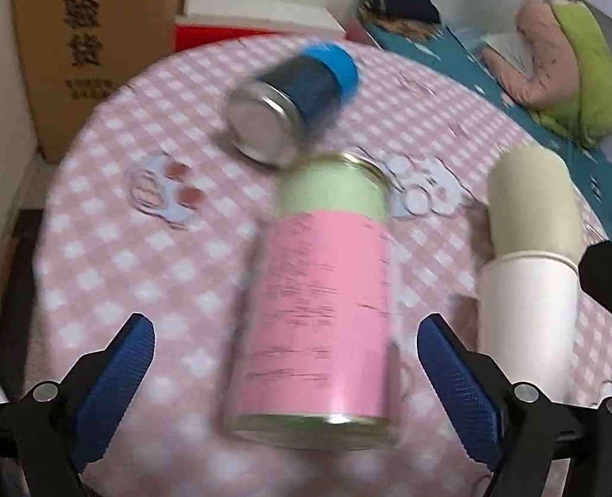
depth of the spot at (217, 207)
I need it in centimeters.
22.0 centimetres
Measure the cup located at (524, 317) to the spot at (168, 132), straight line. I need it in centimeters.
26.4 centimetres
Does the cup located at (524, 317) lie farther from the camera than the blue lid located at (335, 69)? (Y/N)
N
Let me know whether the cylinder located at (533, 204) is farther from the camera than 30 centimetres. (Y/N)
N
Depth reading at the spot at (336, 357) in centimeters?
11.6 centimetres
Could you estimate how far the spot at (421, 228) is from the camera in centimeters?
25.5 centimetres
At what distance from the camera does the spot at (168, 132) appear in centimeters?
24.8 centimetres
Need the closer of the spot at (446, 268) and the spot at (342, 341) to the camera.
the spot at (342, 341)
